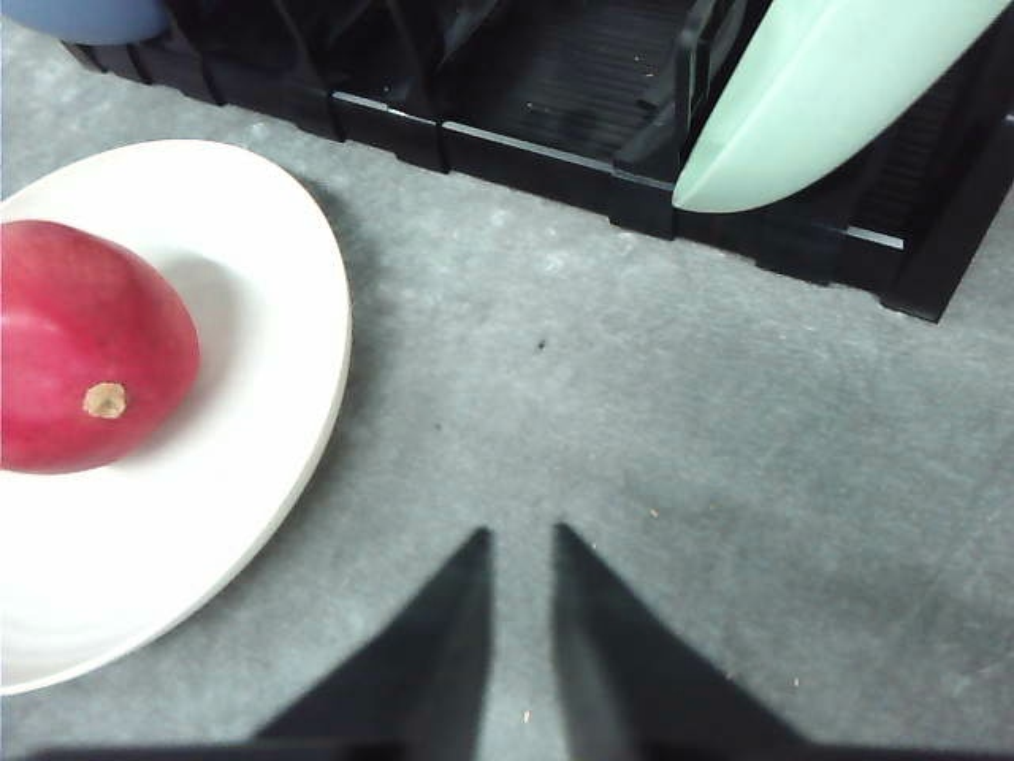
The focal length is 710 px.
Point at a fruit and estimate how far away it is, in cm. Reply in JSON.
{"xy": [86, 349], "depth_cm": 19.9}
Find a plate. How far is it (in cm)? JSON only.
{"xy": [284, 317], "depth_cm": 26.2}
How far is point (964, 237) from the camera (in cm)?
17.9
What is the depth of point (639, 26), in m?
0.278
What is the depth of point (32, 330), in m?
0.192
